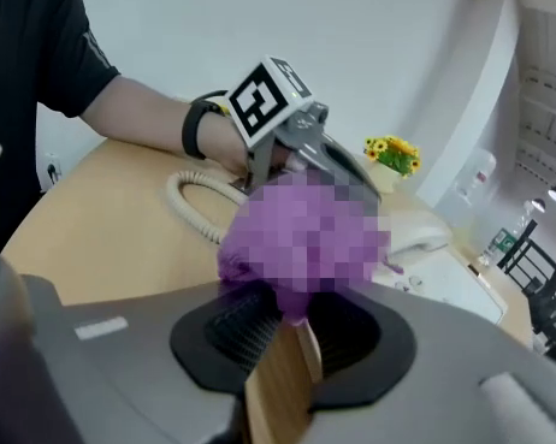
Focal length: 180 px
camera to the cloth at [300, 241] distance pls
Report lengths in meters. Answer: Roughly 0.084 m
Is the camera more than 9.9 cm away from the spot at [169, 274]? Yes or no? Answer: Yes
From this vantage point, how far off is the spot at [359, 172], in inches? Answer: Roughly 7.5 in
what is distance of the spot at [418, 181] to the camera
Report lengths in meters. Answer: Roughly 0.945 m
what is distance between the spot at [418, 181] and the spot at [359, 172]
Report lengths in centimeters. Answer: Roughly 111.8 cm
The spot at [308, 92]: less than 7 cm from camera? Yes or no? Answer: No
